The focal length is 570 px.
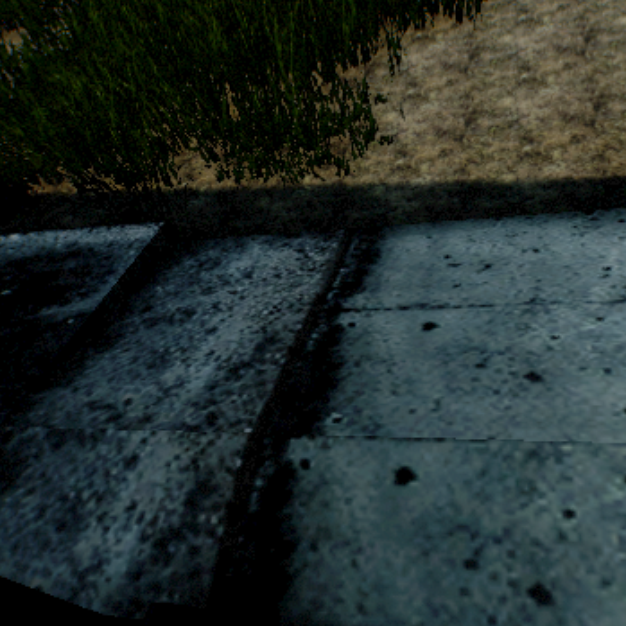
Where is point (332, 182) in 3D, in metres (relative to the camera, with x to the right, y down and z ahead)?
(0.18, -1.07, 4.92)

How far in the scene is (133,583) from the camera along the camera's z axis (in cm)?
240

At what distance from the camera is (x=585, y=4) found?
5580 mm

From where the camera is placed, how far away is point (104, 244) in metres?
4.80

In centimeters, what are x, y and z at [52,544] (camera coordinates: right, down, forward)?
(-120, 108, 264)

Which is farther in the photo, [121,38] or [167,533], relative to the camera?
[121,38]

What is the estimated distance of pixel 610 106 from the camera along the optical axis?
4.56 meters

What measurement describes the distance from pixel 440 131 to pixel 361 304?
7.19 ft

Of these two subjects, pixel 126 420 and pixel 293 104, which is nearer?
pixel 126 420

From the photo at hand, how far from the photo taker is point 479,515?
2165 millimetres

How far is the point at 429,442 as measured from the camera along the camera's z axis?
2.43 meters

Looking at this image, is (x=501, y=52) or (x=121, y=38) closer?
(x=501, y=52)

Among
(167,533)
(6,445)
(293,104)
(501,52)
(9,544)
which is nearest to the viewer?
(167,533)

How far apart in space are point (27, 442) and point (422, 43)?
510 centimetres

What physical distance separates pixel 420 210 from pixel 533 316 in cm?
162

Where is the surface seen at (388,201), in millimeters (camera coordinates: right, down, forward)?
(602, -849, 4569)

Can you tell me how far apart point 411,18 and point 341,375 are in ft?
14.9

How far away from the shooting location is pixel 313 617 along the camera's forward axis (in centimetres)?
210

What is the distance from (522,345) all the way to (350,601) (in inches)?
59.7

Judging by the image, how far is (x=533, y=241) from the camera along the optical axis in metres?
3.73

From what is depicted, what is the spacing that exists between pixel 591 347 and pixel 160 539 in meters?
2.21

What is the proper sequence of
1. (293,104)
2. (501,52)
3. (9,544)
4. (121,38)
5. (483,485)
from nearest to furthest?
1. (483,485)
2. (9,544)
3. (293,104)
4. (501,52)
5. (121,38)

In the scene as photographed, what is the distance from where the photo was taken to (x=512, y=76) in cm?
517
